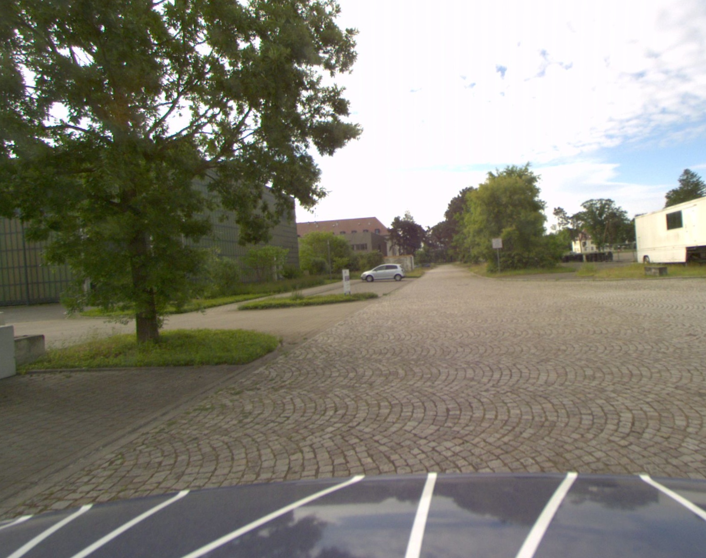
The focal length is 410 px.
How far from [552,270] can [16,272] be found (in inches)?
1489

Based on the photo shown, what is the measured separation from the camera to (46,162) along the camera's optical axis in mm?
7168

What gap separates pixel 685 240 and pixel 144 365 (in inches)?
979

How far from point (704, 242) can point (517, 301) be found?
1295 cm

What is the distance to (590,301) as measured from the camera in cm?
1177

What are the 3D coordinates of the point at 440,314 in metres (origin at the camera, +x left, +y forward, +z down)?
(-2.73, 12.15, 1.07)

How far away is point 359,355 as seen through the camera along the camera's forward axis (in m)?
7.72

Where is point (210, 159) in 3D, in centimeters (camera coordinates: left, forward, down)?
(251, 831, -222)

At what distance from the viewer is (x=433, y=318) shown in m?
11.7

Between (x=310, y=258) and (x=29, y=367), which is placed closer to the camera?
(x=29, y=367)

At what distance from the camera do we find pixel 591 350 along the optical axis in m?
6.24

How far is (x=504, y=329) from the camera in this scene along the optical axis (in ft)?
28.9

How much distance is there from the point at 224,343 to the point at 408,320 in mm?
4723

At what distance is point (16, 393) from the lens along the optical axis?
7298 millimetres

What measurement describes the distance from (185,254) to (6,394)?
337cm

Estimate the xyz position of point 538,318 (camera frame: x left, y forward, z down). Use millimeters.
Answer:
(-4743, 9758, 1004)

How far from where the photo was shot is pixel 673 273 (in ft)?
58.2

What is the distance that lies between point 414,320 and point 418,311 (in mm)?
2037

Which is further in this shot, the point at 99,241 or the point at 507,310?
the point at 507,310

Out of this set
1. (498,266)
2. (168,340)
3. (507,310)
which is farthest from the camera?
(498,266)

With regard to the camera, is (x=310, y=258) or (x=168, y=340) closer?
(x=168, y=340)

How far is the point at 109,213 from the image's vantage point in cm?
894

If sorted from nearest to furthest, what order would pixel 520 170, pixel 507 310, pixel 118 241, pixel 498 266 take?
pixel 118 241 → pixel 507 310 → pixel 498 266 → pixel 520 170
